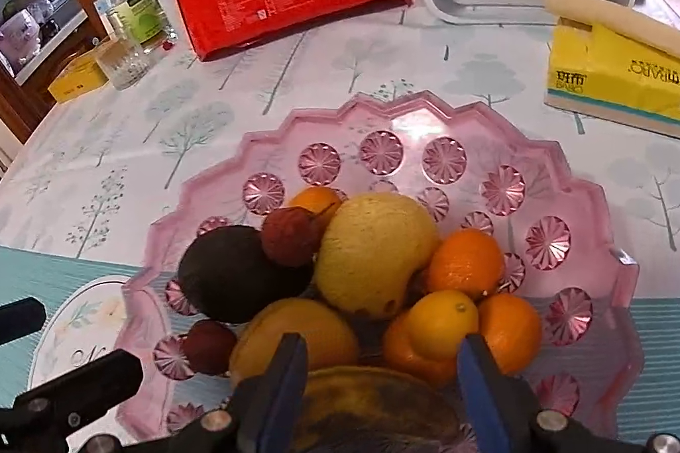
Q1. With respect to the mandarin, is the yellow tissue pack on the right or the left as seen in the photo?
A1. right

Q2. Getting the rough yellow melon-like fruit near [374, 249] to the yellow tissue pack means moving it which way on screen, right or left?
A2. right

Q3. Which direction, right or left, would a robot push the mandarin to get it to the red lychee?
A3. left

Q4. When the dark avocado is moved to the rough yellow melon-like fruit near [374, 249], does it go right or left in the photo?
A4. right

Q5. I'm trying to figure out the layout here. Is the red lychee on the left or the right of the yellow citrus in the photo?
A5. left

Q6. I'm curious, is the red lychee narrower than 2 cm?
A6. nope

